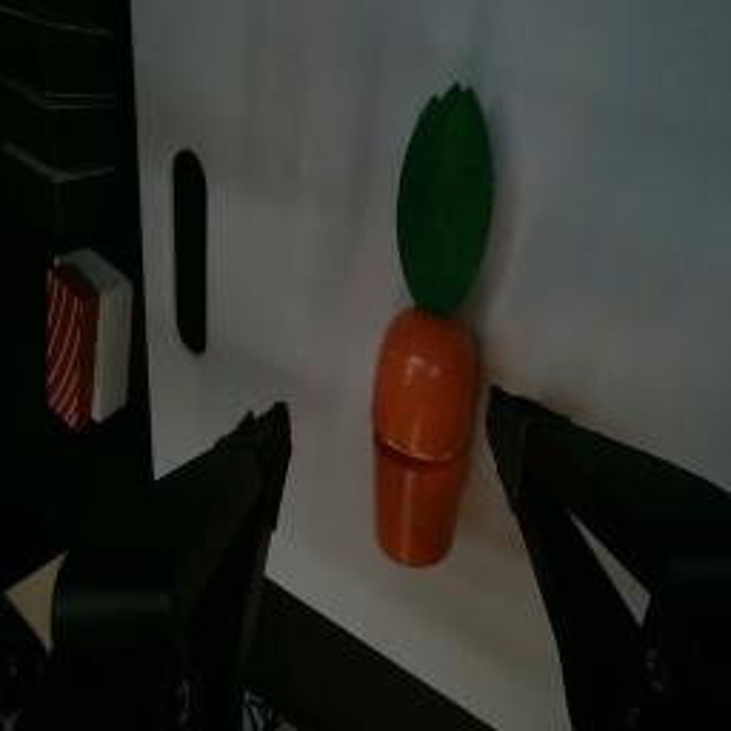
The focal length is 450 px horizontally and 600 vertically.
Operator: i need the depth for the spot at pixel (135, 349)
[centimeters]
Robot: 28.4 centimeters.
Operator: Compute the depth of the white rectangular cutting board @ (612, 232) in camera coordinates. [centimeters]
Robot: 15.9 centimeters.
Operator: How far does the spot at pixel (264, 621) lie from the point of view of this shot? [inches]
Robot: 12.6 inches.
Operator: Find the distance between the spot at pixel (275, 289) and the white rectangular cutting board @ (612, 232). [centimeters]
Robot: 14.9 centimeters.
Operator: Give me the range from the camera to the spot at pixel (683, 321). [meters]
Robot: 0.158 meters.
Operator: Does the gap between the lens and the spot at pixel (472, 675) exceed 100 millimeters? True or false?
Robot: True.
